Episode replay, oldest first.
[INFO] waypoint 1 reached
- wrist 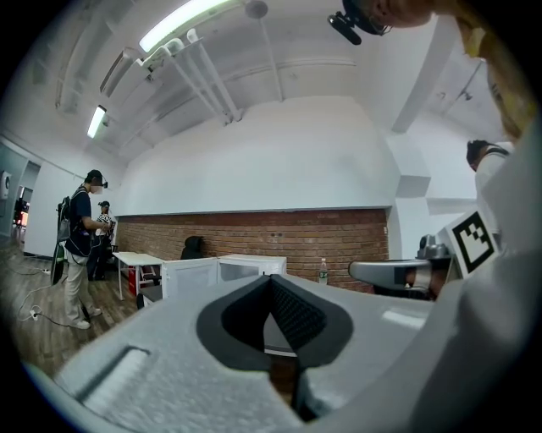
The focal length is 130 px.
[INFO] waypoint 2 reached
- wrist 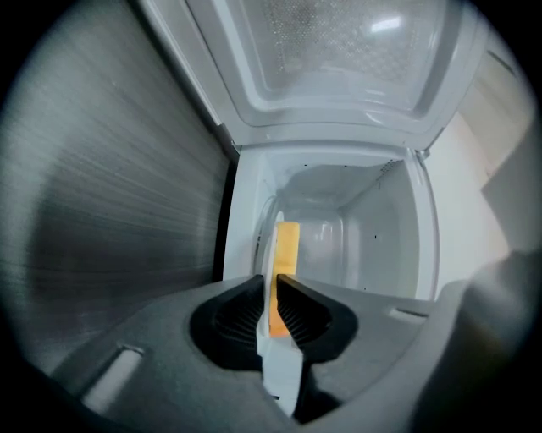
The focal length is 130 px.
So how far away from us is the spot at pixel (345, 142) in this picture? Roughly 11.8cm from the viewpoint.
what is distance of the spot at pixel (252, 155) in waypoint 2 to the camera Its depth is about 14.1cm.
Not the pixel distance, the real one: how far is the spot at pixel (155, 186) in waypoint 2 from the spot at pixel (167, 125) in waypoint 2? That's roughly 4.9cm.
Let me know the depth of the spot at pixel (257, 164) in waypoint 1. About 130.6cm.
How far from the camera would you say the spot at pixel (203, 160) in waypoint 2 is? It's roughly 11.4cm from the lens.
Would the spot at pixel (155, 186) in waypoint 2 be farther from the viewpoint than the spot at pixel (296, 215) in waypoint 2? no
